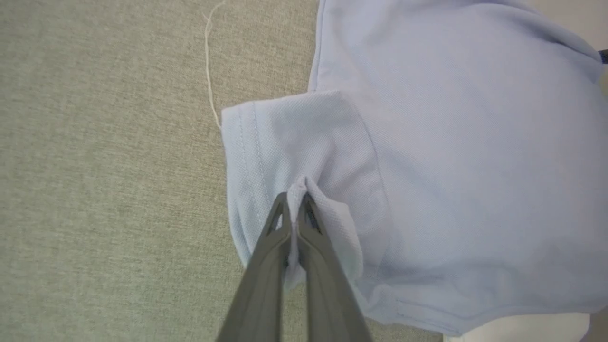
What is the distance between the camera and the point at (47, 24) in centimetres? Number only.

12.2

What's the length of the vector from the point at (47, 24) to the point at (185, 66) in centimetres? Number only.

8.1

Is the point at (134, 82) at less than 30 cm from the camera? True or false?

true

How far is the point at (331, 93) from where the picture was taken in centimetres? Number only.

12.4

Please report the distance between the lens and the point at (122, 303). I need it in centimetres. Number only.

11.0

